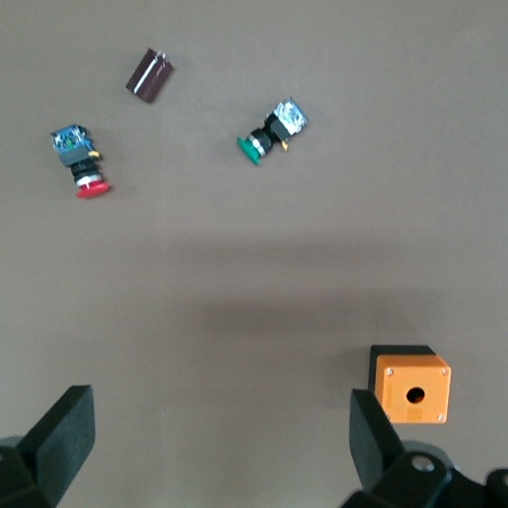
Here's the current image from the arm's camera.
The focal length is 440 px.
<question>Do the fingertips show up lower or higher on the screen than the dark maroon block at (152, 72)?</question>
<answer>Lower.</answer>
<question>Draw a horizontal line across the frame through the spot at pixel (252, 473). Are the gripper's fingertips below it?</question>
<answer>No.</answer>
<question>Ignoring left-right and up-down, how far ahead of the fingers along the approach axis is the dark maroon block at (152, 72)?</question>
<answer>0.345 m.</answer>
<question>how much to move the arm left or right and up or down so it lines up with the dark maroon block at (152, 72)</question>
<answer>0.098 m to the left and 0.205 m up.</answer>
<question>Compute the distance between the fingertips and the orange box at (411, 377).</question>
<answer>0.397 m.</answer>
